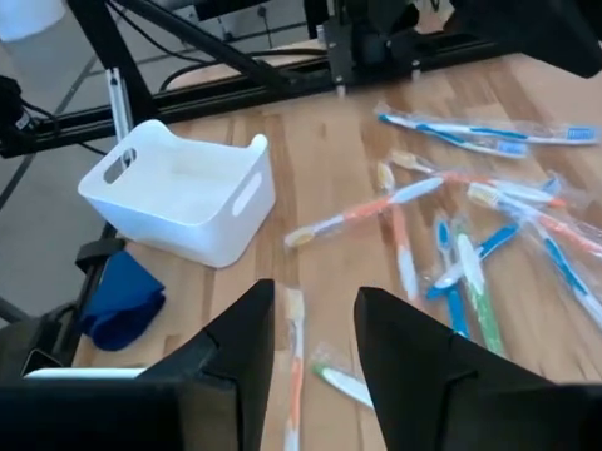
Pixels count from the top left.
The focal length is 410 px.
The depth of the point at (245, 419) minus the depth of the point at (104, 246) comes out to -41 centimetres.
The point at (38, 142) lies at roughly 67 centimetres from the camera.
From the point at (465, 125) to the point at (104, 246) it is 46 centimetres.
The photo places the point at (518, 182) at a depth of 43 centimetres.
